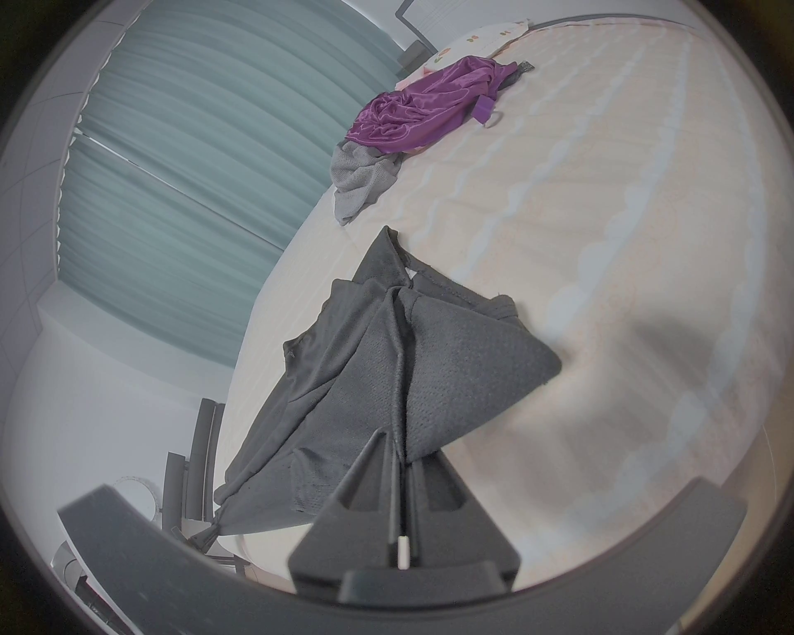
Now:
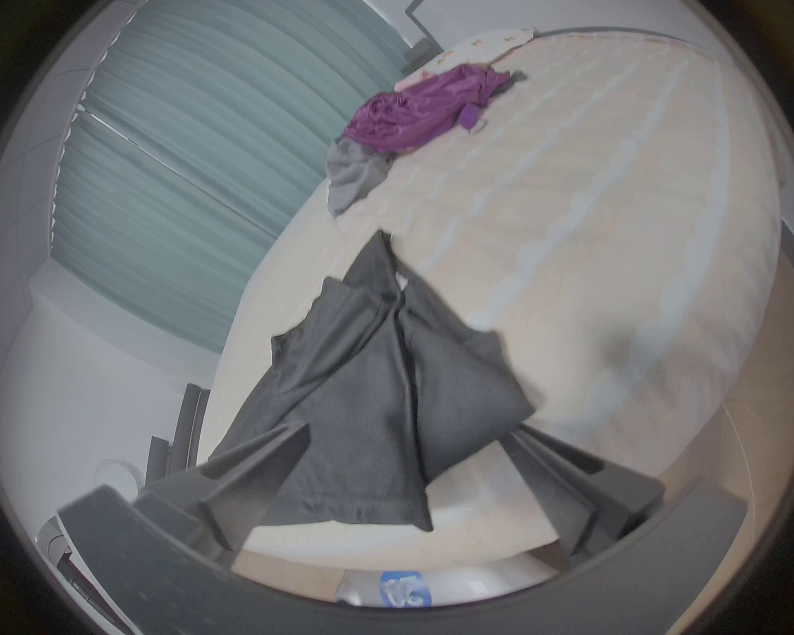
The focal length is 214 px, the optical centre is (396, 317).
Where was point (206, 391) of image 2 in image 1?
[221, 405]
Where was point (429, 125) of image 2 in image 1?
[439, 121]
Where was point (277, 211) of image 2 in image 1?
[282, 223]
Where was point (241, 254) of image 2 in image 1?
[249, 268]
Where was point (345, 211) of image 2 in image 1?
[354, 218]
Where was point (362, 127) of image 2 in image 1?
[365, 129]
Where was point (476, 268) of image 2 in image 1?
[526, 278]
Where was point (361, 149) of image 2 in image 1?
[367, 152]
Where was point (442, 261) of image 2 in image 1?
[480, 270]
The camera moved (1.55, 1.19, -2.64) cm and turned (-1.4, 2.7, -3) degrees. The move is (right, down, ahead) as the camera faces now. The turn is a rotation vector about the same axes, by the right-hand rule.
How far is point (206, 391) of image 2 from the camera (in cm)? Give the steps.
In image 1: (221, 405)
Lens distortion: too large to triangulate
Estimated depth ≈ 171.1 cm
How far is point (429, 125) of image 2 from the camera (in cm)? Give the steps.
In image 1: (439, 121)
Lens distortion: too large to triangulate
Estimated depth ≈ 27.7 cm
